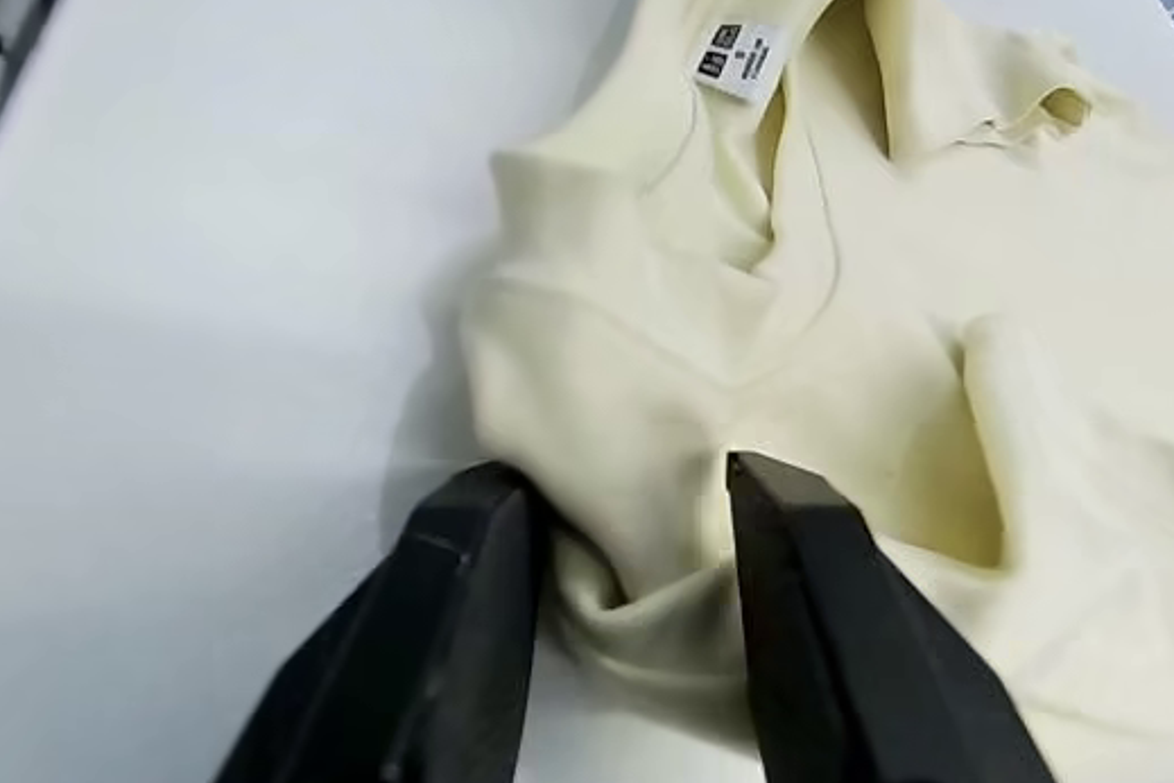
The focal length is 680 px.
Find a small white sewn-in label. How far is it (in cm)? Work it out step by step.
Position in the image: (736, 59)
Endpoints: (705, 43), (779, 72)
Apparent size = sqrt((779 - 705)^2 + (72 - 43)^2) = 79 px
Actual size ≈ 1.8 cm
Depth = focal length * actual size / apparent size = 680 * 1.8 / 79 = 15.5 cm
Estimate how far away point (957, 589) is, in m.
0.114
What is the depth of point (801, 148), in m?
0.162
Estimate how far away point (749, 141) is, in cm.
15.3
